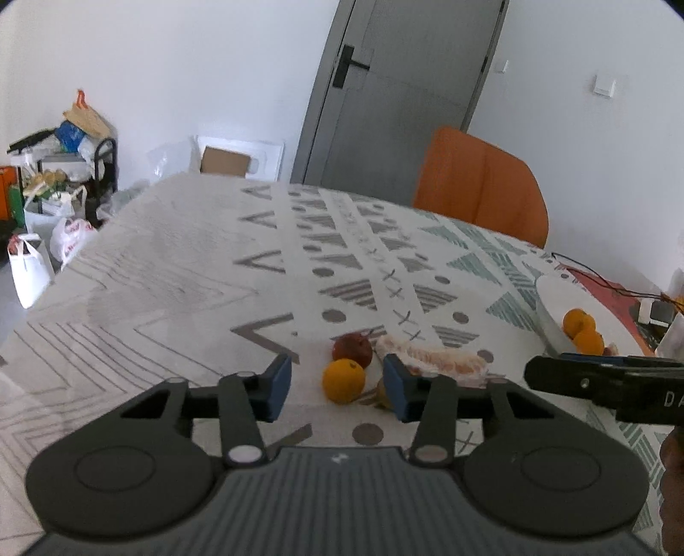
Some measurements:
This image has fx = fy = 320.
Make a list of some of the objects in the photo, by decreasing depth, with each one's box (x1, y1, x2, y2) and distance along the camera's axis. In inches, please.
1. brown cardboard box: [200, 147, 251, 177]; 56.2 in
2. gray door: [304, 0, 502, 205]; 53.1 in
3. clear plastic bag: [147, 136, 200, 183]; 49.4 in
4. clear plastic bag: [96, 184, 148, 221]; 47.4 in
5. orange chair: [413, 127, 548, 248]; 29.3 in
6. white plate: [536, 275, 643, 355]; 13.4 in
7. orange fruit: [563, 308, 588, 339]; 11.7 in
8. orange fruit: [581, 313, 596, 331]; 11.2 in
9. orange fruit: [573, 329, 605, 355]; 10.1 in
10. brown round fruit: [332, 333, 373, 369]; 7.7 in
11. brown round fruit: [376, 378, 392, 410]; 7.1 in
12. orange fruit: [322, 359, 366, 404]; 6.8 in

